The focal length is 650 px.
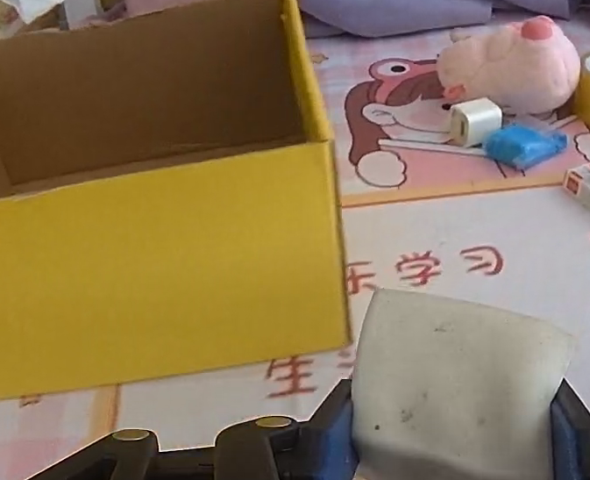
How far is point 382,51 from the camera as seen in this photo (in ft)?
1.954

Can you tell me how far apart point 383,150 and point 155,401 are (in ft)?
0.806

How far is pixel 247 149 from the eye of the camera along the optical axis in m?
0.466

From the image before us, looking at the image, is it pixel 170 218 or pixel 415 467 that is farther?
pixel 170 218

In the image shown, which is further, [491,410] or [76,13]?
[76,13]

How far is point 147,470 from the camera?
9.2 cm

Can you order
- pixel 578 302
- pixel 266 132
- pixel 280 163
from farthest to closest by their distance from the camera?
pixel 266 132 > pixel 578 302 > pixel 280 163

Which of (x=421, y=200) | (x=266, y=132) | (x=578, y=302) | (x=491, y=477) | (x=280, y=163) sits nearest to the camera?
(x=491, y=477)

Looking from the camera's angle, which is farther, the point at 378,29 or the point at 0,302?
the point at 378,29

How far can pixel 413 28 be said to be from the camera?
613 millimetres

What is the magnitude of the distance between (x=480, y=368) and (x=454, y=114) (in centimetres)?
35.5

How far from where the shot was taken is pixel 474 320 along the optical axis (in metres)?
0.135

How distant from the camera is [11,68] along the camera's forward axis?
42.4cm

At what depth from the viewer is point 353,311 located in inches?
13.44

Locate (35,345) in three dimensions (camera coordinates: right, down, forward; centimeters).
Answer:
(-12.8, 4.9, 29.7)

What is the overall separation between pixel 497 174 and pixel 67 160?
0.312 m

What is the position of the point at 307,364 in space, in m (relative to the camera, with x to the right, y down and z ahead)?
(0.005, 0.060, 0.315)

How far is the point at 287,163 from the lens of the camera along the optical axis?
247 mm

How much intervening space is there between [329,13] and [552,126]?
248 mm

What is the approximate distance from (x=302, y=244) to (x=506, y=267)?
14.2cm

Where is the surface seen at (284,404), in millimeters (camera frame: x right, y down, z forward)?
(-7, 76, 299)

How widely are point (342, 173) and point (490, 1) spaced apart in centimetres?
32.2

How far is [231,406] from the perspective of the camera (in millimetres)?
301
